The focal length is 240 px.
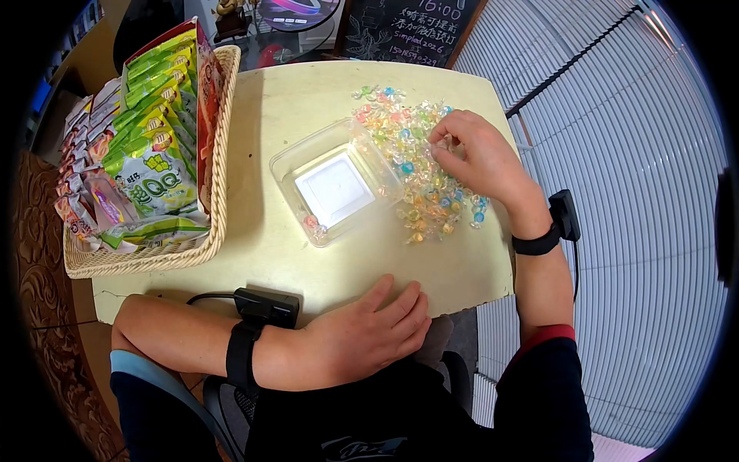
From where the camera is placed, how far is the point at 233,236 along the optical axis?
9.86 inches

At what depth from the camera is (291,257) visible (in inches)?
10.18

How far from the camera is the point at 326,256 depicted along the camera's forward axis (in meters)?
0.265

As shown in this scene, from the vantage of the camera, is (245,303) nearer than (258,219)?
Yes

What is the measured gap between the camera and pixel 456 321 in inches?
39.87

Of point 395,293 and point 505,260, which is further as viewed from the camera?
point 505,260

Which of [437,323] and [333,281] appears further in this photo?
[437,323]

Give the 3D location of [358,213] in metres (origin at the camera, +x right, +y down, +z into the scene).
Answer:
(-0.017, -0.015, 0.276)

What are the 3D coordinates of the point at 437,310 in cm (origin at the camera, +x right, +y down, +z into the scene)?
(8.0, 10.5, 27.9)

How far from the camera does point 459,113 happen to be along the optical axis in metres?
0.255

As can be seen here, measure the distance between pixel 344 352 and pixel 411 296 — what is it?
9.2 centimetres

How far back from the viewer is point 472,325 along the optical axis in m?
1.033

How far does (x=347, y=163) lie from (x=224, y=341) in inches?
9.15

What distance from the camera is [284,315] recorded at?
21.5cm

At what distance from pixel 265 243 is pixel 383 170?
169 mm

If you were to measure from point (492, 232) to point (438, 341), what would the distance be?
0.271 metres

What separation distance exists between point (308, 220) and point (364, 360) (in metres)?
0.155

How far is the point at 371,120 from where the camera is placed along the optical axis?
0.294m

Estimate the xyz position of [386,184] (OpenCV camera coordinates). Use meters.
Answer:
(0.016, -0.052, 0.289)

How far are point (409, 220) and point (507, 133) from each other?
25.3 cm

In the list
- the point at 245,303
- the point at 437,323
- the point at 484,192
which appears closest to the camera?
the point at 245,303

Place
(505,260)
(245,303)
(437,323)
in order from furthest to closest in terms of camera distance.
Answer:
(437,323) → (505,260) → (245,303)

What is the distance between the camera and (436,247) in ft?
0.951
